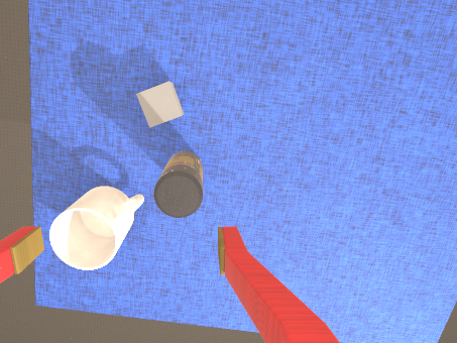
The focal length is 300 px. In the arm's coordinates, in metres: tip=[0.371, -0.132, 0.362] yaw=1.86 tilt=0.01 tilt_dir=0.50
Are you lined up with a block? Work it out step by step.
Block: at (159, 104)
Going straight down, the gripper lands at: (176, 148)
Offset right in the image ~ -0.015 m
Offset up in the image ~ 0.063 m
Image right, in the arm's axes = (cos(yaw), sin(yaw)) = (cos(1.86), sin(1.86)) = (-0.285, 0.958)
Image up, in the arm's axes = (-sin(yaw), cos(yaw)) = (-0.958, -0.285)
Move = offset right * image right + offset up * image up = -0.015 * (-0.285, 0.958) + 0.063 * (-0.958, -0.285) = (-0.056, -0.032) m
Goal = tip + move = (0.371, -0.132) + (-0.056, -0.032) = (0.315, -0.164) m
Length of the move = sqrt((-0.056)**2 + (-0.032)**2) = 0.064 m
Lined up (within 0.02 m)? 0.064 >= 0.02, so no
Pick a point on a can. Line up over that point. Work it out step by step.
Can: at (180, 186)
Going straight down, the gripper lands at: (176, 148)
Offset right in the image ~ 0.014 m
Offset up in the image ~ -0.019 m
Image right, in the arm's axes = (cos(yaw), sin(yaw)) = (cos(1.86), sin(1.86)) = (-0.285, 0.958)
Image up, in the arm's axes = (-sin(yaw), cos(yaw)) = (-0.958, -0.285)
Move = offset right * image right + offset up * image up = 0.014 * (-0.285, 0.958) + (-0.019) * (-0.958, -0.285) = (0.014, 0.019) m
Goal = tip + move = (0.371, -0.132) + (0.014, 0.019) = (0.385, -0.113) m
Length of the move = sqrt(0.014**2 + 0.019**2) = 0.024 m
Already lined up (within 0.02 m)? 0.024 >= 0.02, so no
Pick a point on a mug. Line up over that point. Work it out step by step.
Mug: at (90, 231)
Going straight down, the gripper lands at: (176, 148)
Offset right in the image ~ -0.139 m
Offset up in the image ~ -0.130 m
Image right, in the arm's axes = (cos(yaw), sin(yaw)) = (cos(1.86), sin(1.86)) = (-0.285, 0.958)
Image up, in the arm's axes = (-sin(yaw), cos(yaw)) = (-0.958, -0.285)
Move = offset right * image right + offset up * image up = -0.139 * (-0.285, 0.958) + (-0.130) * (-0.958, -0.285) = (0.164, -0.096) m
Goal = tip + move = (0.371, -0.132) + (0.164, -0.096) = (0.535, -0.228) m
Length of the move = sqrt(0.164**2 + (-0.096)**2) = 0.190 m
Already lined up (within 0.02 m)? 0.190 >= 0.02, so no
